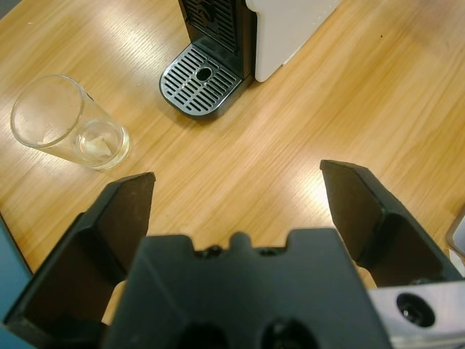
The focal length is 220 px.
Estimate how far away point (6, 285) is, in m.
0.236
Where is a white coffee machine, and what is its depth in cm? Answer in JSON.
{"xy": [243, 39], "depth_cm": 20.0}
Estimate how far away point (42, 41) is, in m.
0.307
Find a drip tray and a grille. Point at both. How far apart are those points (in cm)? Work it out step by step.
Drip tray: at (197, 85), depth ≈ 25.3 cm
Grille: at (212, 16), depth ≈ 20.0 cm
Gap in the image plane ≈ 4.6 cm
Depth gap = 25.3 − 20.0 = 5.3 cm
Straight-line distance = √(gap in the image plane² + depth gap²) = √(4.6² + 5.3²) = 7.0 cm
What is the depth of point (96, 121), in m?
0.206
